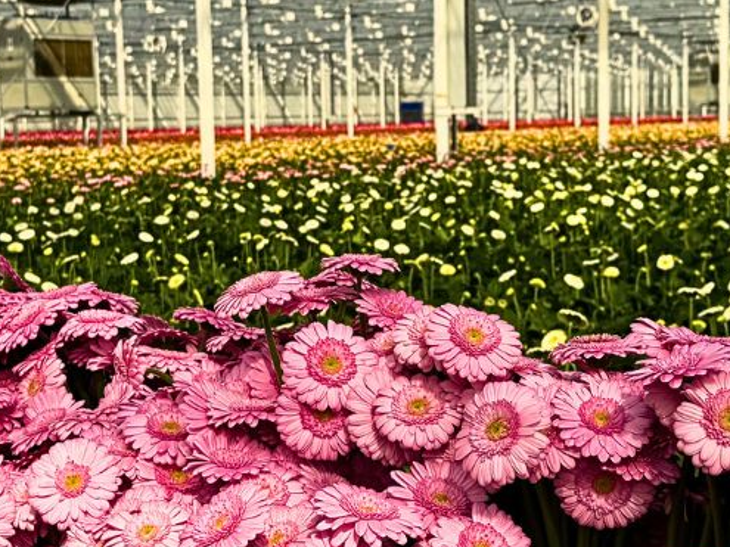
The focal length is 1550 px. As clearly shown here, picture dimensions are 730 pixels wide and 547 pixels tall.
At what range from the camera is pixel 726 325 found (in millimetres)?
4359

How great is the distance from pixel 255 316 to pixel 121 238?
3.07 meters

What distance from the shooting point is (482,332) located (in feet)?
6.94

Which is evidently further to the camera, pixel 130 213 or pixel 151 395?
pixel 130 213

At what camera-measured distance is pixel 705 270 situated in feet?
17.5

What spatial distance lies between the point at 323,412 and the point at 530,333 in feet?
5.98

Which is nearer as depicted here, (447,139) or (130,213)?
(130,213)

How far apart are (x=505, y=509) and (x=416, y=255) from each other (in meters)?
3.95

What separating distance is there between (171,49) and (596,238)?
5259 cm

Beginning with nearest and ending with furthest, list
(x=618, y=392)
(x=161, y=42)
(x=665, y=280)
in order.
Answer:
(x=618, y=392) < (x=665, y=280) < (x=161, y=42)

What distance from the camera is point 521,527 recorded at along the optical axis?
2.21 meters

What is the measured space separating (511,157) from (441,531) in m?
15.0

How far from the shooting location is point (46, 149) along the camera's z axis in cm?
2318

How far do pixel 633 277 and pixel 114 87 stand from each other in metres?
54.3

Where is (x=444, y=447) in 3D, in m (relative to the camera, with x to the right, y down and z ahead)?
(0.11, 0.24, 2.13)

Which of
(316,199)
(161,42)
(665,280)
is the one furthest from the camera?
(161,42)

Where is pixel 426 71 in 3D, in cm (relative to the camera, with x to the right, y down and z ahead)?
(268, -856, 6652)

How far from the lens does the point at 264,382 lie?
231 cm

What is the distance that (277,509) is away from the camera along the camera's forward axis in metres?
2.02

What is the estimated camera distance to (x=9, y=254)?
6518mm

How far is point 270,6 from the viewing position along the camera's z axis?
46660 mm

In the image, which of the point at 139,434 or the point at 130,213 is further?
the point at 130,213

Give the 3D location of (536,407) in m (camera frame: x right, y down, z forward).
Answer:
(0.22, 0.17, 2.00)
